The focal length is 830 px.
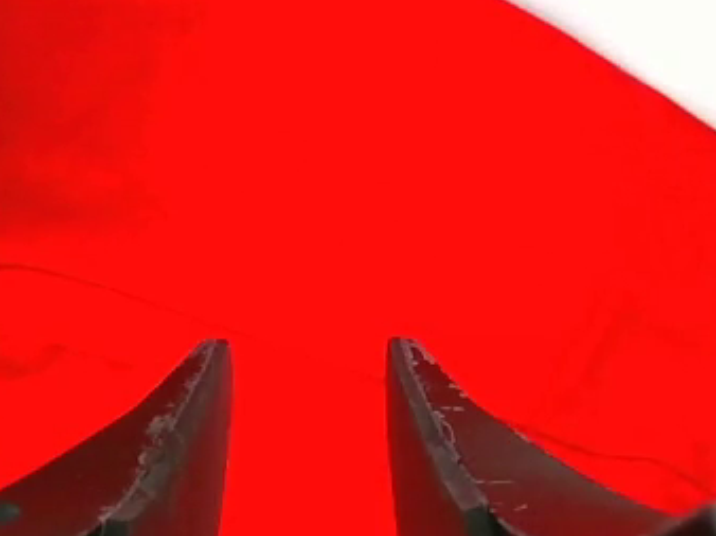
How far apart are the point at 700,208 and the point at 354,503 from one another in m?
0.142

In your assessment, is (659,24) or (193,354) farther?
(659,24)

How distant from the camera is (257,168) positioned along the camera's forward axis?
208mm

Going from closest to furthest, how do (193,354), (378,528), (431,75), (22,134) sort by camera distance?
(193,354) → (22,134) → (431,75) → (378,528)

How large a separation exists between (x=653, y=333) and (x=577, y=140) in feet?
0.241

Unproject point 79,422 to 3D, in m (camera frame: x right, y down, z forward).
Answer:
(-0.072, 0.040, 0.212)

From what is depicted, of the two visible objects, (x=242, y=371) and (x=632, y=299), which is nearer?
(x=242, y=371)

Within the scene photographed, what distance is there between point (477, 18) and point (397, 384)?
0.122 meters

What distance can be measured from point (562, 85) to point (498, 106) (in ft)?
0.071

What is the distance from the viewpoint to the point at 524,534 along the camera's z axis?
0.216 feet

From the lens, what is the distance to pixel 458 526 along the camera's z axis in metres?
0.081

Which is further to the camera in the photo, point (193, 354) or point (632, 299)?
point (632, 299)

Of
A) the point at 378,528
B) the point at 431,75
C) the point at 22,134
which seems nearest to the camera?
the point at 22,134

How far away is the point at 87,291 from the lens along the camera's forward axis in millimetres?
202

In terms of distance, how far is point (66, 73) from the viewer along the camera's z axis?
18.5 centimetres

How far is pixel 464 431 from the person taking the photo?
0.101m

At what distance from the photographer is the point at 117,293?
205 millimetres

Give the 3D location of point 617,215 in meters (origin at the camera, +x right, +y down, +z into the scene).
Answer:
(0.078, -0.017, 0.254)

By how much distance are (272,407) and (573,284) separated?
0.098 m

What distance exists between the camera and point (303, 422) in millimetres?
236

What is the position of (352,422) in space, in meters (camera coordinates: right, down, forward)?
(-0.002, 0.044, 0.242)

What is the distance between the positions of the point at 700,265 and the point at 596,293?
0.040 meters

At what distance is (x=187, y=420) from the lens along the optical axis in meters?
0.104
